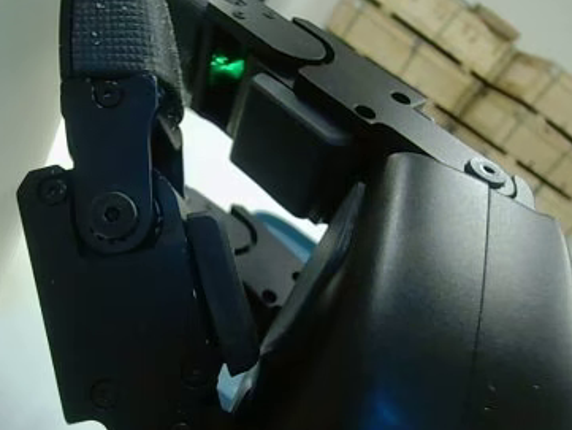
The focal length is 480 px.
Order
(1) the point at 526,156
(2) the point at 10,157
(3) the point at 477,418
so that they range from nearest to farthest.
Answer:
(3) the point at 477,418 → (2) the point at 10,157 → (1) the point at 526,156

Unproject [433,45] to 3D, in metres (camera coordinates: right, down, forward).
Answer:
(0.824, -0.949, 2.900)

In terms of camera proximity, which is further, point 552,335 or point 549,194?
point 549,194

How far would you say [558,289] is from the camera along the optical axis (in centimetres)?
7.2

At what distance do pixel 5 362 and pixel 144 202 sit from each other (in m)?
0.134

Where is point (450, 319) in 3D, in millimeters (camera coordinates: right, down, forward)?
(21, 14, 63)

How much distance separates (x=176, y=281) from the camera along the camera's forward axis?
0.235 ft

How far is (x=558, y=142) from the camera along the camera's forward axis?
2.810 m

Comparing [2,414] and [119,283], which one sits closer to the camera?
[119,283]

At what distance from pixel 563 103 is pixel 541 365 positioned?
10.150 ft

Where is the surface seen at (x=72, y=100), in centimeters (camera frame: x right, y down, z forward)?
(-3.3, -1.7, 7.2)

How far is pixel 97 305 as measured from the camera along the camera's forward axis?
7.0cm

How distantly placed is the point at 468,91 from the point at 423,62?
32.8 cm

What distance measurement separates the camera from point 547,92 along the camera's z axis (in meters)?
2.726

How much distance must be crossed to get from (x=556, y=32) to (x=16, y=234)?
3.443 metres

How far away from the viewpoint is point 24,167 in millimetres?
146

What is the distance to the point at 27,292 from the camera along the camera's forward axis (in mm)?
196

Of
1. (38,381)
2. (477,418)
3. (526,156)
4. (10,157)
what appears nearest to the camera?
(477,418)

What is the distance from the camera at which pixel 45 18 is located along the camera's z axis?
0.404 ft

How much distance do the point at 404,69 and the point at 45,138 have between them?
2.996 metres

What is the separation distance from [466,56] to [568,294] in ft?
10.283

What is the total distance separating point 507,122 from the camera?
2.818 metres

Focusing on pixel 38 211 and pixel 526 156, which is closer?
pixel 38 211
